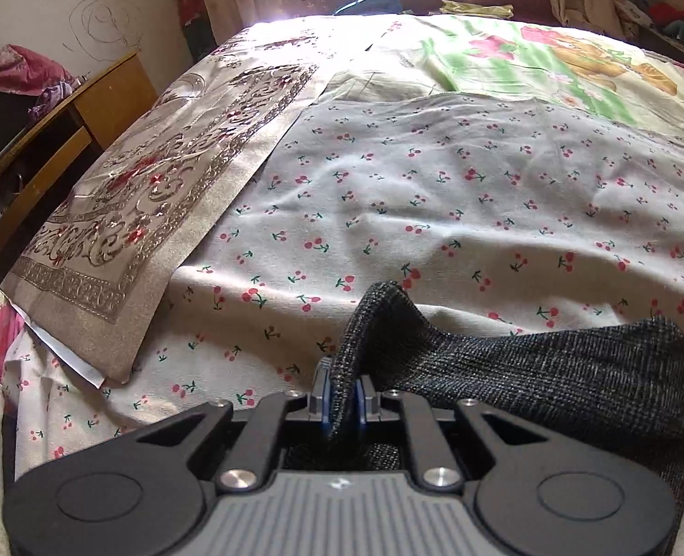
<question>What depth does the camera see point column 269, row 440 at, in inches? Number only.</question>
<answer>2.6</answer>
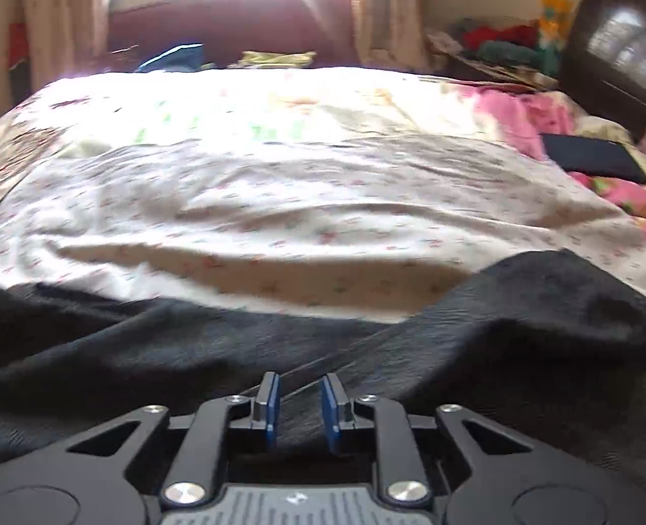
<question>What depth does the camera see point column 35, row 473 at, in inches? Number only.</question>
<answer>1.8</answer>
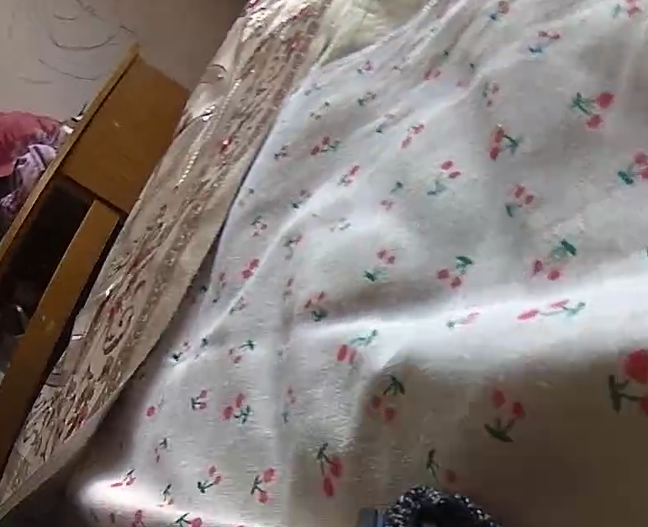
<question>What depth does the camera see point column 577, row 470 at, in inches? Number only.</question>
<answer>4.5</answer>
